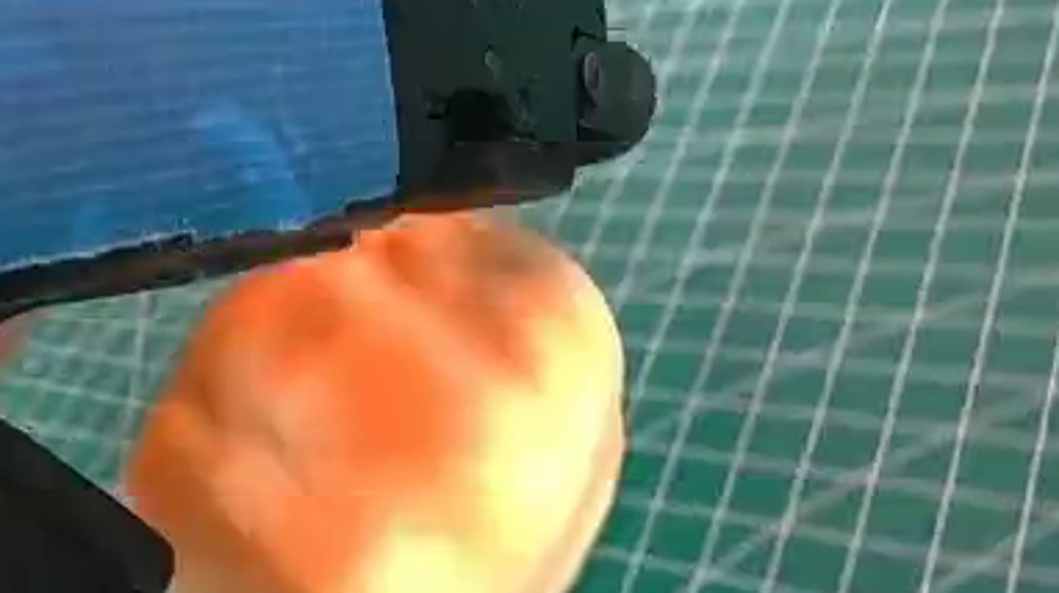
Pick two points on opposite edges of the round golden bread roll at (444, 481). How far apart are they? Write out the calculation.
Physical size ≈ 6.4 cm
Endpoints: (183, 351), (587, 553)
Apparent size = √((587 - 183)² + (553 - 351)²) = 452 px
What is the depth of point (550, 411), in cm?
14.2
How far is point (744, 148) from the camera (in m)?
0.201
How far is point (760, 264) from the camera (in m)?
0.184
